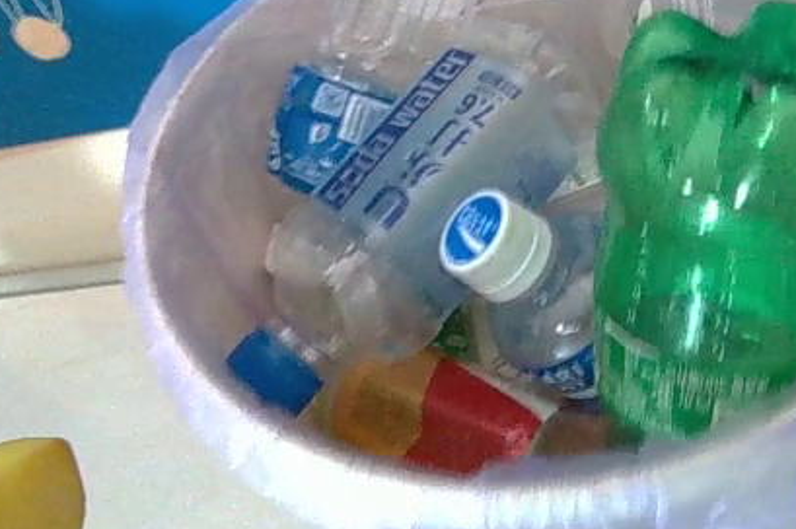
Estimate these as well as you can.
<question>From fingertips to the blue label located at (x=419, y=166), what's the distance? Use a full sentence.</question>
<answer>The blue label located at (x=419, y=166) lies roughly 0.170 m from the fingertips.</answer>
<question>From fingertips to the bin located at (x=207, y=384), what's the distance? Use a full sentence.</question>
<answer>The bin located at (x=207, y=384) lies roughly 0.127 m from the fingertips.</answer>
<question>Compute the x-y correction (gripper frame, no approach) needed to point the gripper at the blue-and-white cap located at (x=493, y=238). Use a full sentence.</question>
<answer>In the tool frame, pointing the fingers straight at the blue-and-white cap located at (x=493, y=238) calls for a shift of 0.015 m right and 0.043 m down.</answer>
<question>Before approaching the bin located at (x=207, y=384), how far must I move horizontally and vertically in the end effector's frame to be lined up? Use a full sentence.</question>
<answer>In the gripper's own frame, pointing the fingers straight at the bin located at (x=207, y=384) calls for a shift of 0.063 m left and 0.062 m down.</answer>
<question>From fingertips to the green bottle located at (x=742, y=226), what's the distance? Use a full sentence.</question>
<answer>The green bottle located at (x=742, y=226) lies roughly 0.096 m from the fingertips.</answer>
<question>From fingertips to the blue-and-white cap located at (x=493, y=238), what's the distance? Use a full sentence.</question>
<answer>The blue-and-white cap located at (x=493, y=238) lies roughly 0.145 m from the fingertips.</answer>
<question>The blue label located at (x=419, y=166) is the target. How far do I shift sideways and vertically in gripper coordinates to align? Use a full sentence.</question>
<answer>To center the blue label located at (x=419, y=166) on the tool axis, the gripper moves 0.008 m left and 0.031 m down.</answer>
